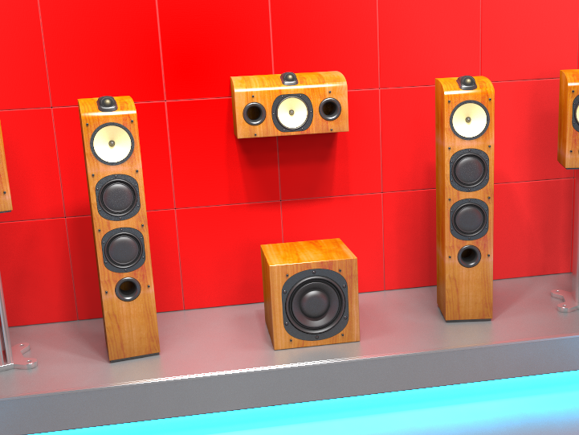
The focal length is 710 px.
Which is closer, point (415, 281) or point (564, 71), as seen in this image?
point (564, 71)

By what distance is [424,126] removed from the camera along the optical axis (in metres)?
3.43

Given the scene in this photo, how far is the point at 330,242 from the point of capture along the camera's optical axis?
3.14m

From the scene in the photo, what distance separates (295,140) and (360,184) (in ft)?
1.25

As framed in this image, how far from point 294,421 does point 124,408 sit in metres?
0.66

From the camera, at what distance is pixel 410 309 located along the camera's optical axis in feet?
10.8

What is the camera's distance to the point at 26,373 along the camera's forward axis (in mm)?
2813

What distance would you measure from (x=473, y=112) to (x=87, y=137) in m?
1.54

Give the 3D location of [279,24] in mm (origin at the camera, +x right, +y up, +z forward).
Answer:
(-43, 875, 3241)

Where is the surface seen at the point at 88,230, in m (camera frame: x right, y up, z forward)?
(-0.93, -0.06, 3.31)

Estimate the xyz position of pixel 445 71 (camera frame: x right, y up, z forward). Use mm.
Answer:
(743, 696, 3391)

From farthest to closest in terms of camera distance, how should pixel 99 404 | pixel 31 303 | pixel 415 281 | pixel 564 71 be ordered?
1. pixel 415 281
2. pixel 31 303
3. pixel 564 71
4. pixel 99 404

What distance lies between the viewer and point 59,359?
2930mm

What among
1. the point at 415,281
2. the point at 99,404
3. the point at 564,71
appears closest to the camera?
the point at 99,404

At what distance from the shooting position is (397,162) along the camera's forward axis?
345 cm

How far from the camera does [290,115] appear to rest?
10.3 feet

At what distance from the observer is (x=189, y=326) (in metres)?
3.23

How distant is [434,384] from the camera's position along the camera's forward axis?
2.84 m

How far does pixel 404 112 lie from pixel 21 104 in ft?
5.74

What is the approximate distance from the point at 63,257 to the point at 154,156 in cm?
64

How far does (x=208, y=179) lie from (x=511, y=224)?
1.54 metres

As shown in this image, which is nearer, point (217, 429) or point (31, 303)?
point (217, 429)

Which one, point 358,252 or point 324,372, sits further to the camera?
point 358,252
